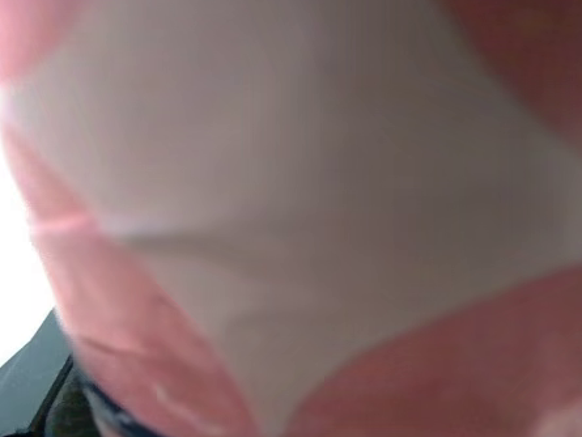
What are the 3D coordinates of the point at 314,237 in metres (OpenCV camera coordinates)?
(0.003, 0.003, 0.071)

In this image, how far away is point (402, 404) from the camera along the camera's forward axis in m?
0.06

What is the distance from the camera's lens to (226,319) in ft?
0.23

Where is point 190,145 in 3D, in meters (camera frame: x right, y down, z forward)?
(-0.012, -0.009, 0.064)

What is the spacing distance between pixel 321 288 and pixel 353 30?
0.114 ft

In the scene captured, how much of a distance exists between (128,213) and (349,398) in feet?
0.13

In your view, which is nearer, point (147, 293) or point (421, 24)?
point (421, 24)

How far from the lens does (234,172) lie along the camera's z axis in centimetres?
6.5

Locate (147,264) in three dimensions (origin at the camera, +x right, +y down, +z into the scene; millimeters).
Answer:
(-21, 7, 76)

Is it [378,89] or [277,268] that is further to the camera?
[277,268]

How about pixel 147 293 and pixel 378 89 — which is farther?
pixel 147 293

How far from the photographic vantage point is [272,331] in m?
0.07

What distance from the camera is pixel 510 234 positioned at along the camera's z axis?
0.07 meters

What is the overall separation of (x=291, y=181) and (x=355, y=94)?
1.4 cm

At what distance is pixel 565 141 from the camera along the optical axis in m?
0.07

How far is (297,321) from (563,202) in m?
0.04

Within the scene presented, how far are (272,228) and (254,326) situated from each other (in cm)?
1.4

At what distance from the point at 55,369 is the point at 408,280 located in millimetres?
45

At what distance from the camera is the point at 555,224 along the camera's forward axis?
7.6cm

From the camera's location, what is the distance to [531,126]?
0.06 m

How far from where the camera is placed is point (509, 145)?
0.209 feet
